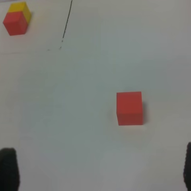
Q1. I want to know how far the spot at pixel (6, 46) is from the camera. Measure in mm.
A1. 571 mm

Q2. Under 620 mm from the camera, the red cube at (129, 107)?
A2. yes

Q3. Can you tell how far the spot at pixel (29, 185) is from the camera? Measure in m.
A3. 0.358 m

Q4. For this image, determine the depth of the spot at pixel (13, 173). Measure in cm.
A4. 11.1 cm

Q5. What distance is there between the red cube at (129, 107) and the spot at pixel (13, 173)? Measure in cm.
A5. 27.9 cm

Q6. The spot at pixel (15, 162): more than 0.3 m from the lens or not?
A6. no

